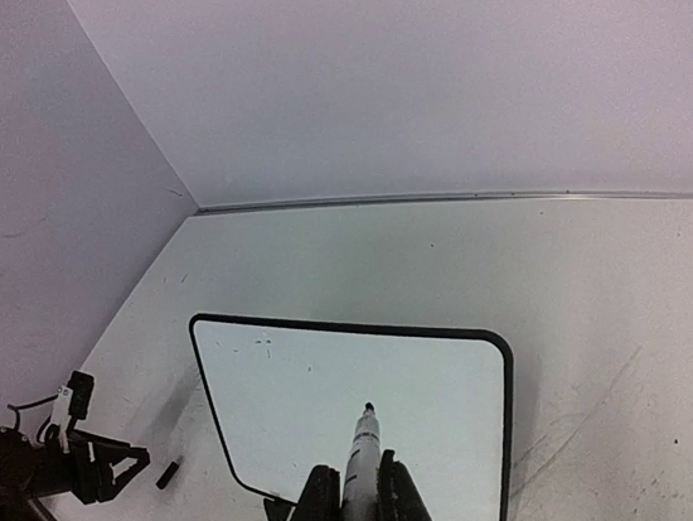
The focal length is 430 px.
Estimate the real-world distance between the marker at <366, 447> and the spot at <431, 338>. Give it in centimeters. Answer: 17.6
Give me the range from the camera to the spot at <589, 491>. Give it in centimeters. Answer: 32.0
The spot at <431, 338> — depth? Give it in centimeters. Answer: 27.9
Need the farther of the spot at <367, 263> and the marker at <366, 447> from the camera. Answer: spot at <367, 263>
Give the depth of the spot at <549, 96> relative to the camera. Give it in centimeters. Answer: 52.1
